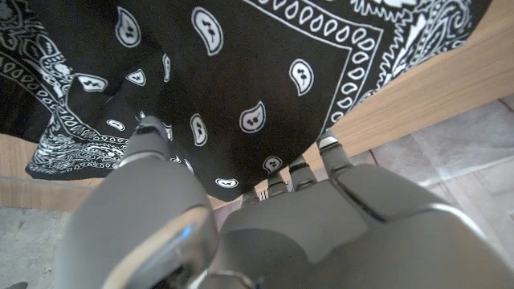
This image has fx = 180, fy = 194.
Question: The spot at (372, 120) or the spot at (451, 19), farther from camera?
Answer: The spot at (372, 120) lies farther out.

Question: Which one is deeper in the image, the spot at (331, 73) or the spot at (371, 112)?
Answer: The spot at (371, 112), it's more distant.

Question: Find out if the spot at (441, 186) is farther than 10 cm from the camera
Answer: Yep.

